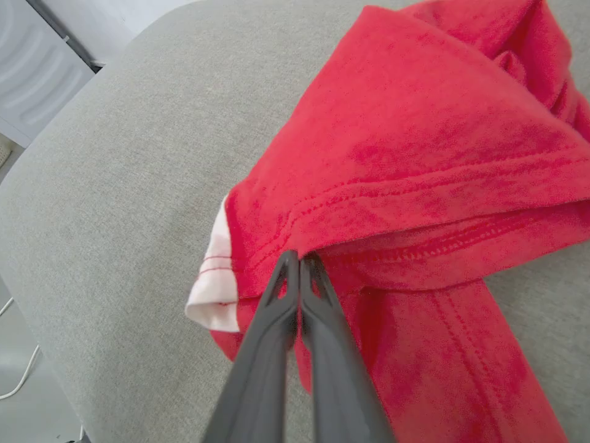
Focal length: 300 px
Q1. Please report the distance between the lens and the point at (481, 412). [centimeters] Answer in a sentence.
A1. From the viewpoint of this photo, the point at (481, 412) is 10.3 cm away.

Q2. Not the pixel distance, the real one: how far is the point at (133, 98) from the point at (112, 45), in centimeters? Answer in a sentence.
A2. The estimated distance from the point at (112, 45) to the point at (133, 98) is 108.1 cm.

Q3. I'd like the distance from the camera to the point at (216, 26). [centimeters] Answer in a sentence.
A3. Along the camera's viewing axis, the point at (216, 26) is 36.9 cm out.

